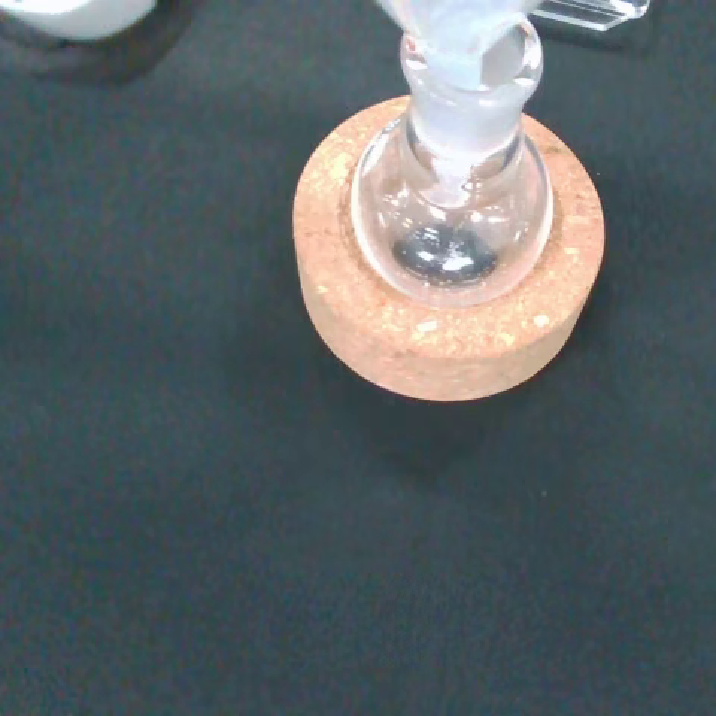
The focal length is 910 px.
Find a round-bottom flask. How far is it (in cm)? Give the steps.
Location: (452, 197)
Edge pixels: (356, 173), (542, 160)
Size in pixels = √((542 - 356)² + (173 - 160)²) = 186 px
Real size ≈ 4.5 cm
Distance = focal length · real size / size in pixels = 910 · 4.5 / 186 = 22.0 cm
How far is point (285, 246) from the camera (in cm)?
25.4
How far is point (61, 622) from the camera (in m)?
0.206
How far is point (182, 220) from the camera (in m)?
0.253
